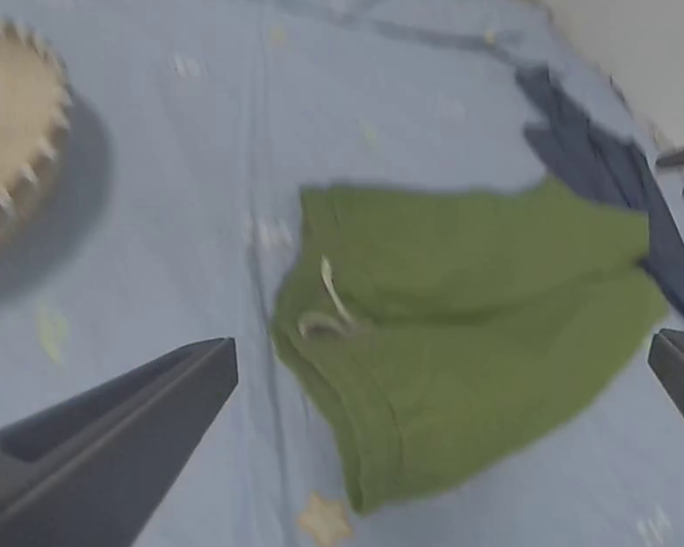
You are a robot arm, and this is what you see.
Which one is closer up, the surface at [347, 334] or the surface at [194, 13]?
The surface at [347, 334].
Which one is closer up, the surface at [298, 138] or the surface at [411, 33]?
The surface at [298, 138].
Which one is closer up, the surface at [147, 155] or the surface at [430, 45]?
The surface at [147, 155].
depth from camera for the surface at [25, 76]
35.7 cm.
